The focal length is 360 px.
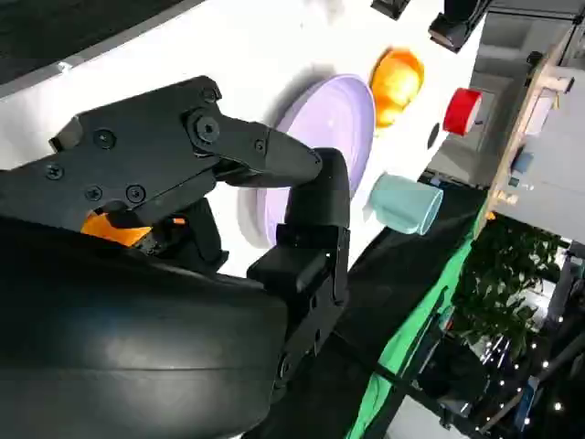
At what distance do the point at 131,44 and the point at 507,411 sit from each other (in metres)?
5.52

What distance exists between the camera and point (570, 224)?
7.625 ft

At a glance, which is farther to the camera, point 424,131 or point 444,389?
point 444,389

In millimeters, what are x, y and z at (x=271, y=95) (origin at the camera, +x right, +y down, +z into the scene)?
(-17, -105, 295)

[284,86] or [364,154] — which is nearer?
[284,86]

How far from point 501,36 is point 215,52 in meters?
2.44

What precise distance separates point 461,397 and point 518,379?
68.56 inches

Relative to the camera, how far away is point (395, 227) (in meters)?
0.57

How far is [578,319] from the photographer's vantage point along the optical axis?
14.402 ft

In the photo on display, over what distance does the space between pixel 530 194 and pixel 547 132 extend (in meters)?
0.46

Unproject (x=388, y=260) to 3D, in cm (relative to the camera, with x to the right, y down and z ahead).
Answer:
(29.2, 11.3, 109.1)

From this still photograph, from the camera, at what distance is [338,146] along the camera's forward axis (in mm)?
414

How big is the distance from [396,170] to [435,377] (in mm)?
3283

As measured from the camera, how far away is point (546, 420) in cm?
421.4

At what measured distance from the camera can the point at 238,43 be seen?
0.803ft

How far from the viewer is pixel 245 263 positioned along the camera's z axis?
14.56 inches

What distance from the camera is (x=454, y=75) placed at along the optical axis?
0.70 metres

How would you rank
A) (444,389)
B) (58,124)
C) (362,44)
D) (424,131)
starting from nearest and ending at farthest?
1. (58,124)
2. (362,44)
3. (424,131)
4. (444,389)

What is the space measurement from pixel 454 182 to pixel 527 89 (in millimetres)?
1172

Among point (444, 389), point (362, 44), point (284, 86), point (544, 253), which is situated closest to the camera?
point (284, 86)

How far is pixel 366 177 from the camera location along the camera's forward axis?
545 mm

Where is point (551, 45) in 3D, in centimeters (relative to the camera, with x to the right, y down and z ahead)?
(134.7, -92.8, 184.6)

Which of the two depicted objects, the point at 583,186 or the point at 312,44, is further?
the point at 583,186
